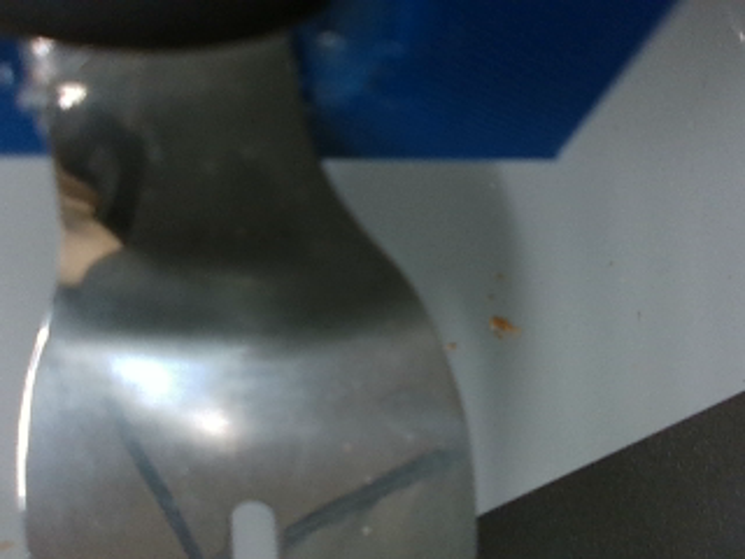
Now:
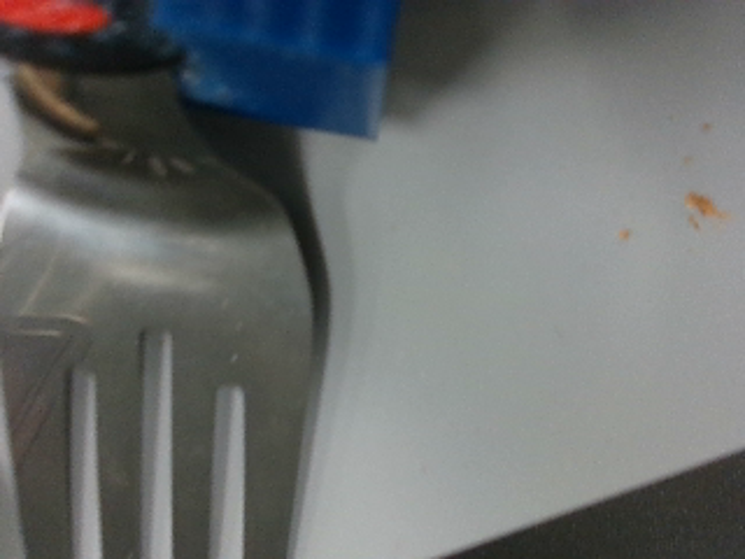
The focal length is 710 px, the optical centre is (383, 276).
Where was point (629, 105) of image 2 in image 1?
[445, 267]
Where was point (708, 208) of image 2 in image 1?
[506, 325]
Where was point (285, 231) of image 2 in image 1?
moved
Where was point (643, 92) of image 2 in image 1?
[453, 258]
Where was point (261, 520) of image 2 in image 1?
out of view
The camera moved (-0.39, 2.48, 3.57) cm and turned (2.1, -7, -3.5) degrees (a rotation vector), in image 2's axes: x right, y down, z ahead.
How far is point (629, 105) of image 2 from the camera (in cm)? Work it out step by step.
Same point in image 1: (445, 267)
Lens distortion: small
Corrected for the turn = (445, 267) rotated by (-2.1, 7, 3.5) degrees = (533, 300)
Parallax in y = 300 − 105 = 195 px
Pixels from centre = 300 − 276 = 24 px
Depth = (focal length × move down − pixels from centre × move ahead) / parallax = (710 × 2.48 − 24 × 3.57) / 195 = (1760.8 − 85.68) / 195 = 1675.12 / 195 = 8.6 cm
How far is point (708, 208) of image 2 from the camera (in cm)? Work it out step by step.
Same point in image 1: (506, 325)
Lens distortion: small
Corrected for the turn = (506, 325) rotated by (-2.1, 7, 3.5) degrees = (594, 363)
Parallax in y = 363 − 208 = 155 px
Pixels from centre = 363 − 276 = 87 px
Depth = (focal length × move down − pixels from centre × move ahead) / parallax = (710 × 2.48 − 87 × 3.57) / 155 = (1760.8 − 310.59) / 155 = 1450.21 / 155 = 9.4 cm
